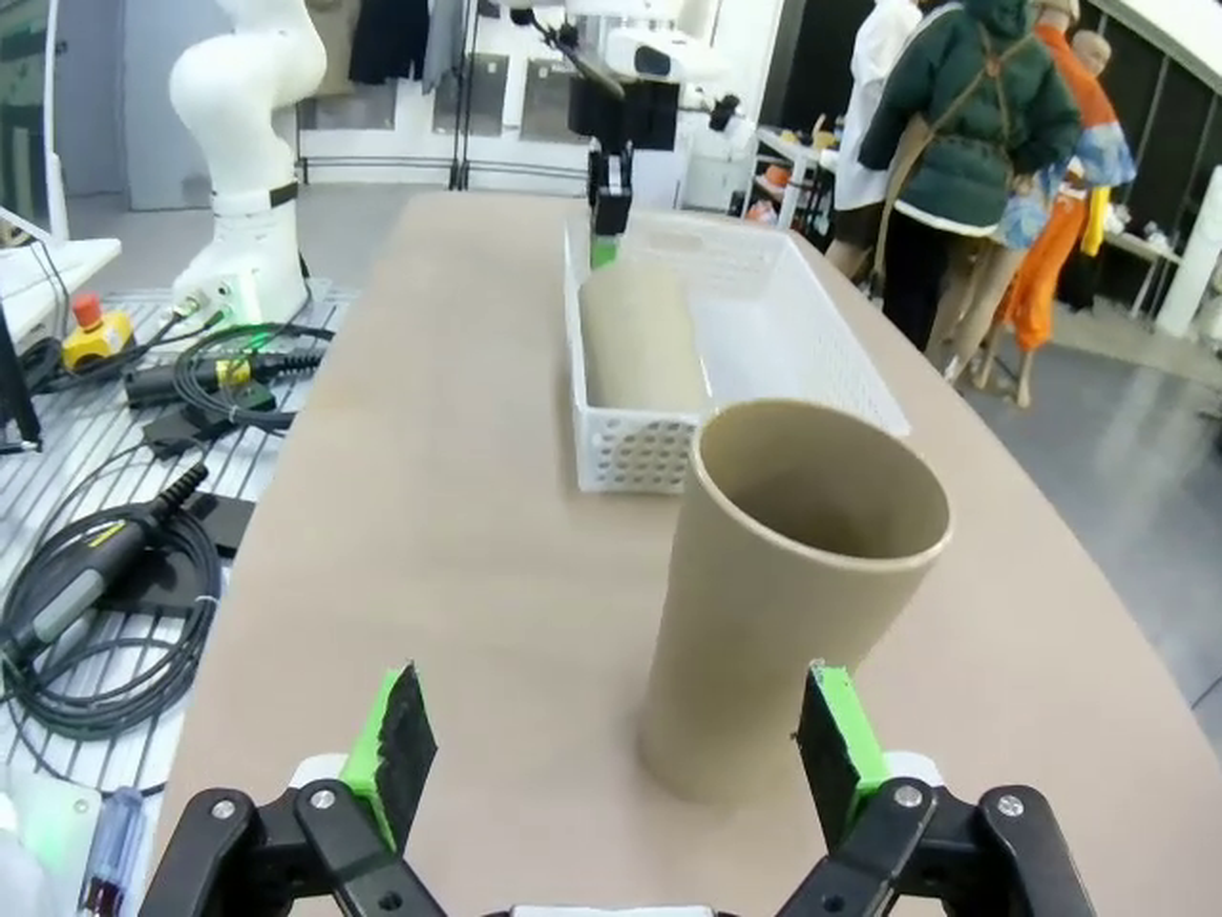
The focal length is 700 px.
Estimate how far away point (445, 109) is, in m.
3.423
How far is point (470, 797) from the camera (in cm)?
26.5
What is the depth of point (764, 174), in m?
3.070
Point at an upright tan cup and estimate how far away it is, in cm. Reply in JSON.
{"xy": [793, 593], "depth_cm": 18.3}
